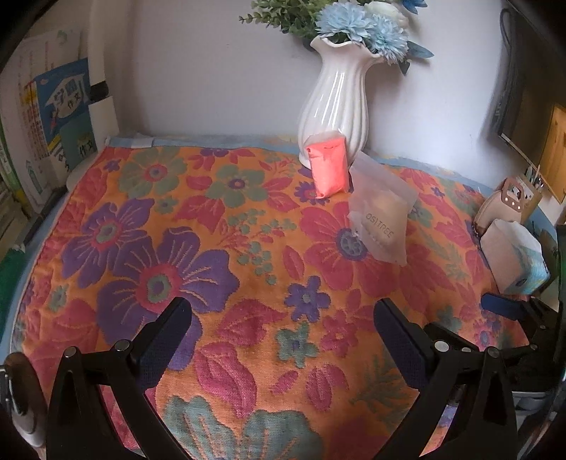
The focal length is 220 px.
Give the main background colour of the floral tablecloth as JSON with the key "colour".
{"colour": "orange"}
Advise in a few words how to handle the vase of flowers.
Grip gently and keep it upright.
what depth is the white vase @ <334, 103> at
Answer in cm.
20.0
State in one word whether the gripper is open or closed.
Open
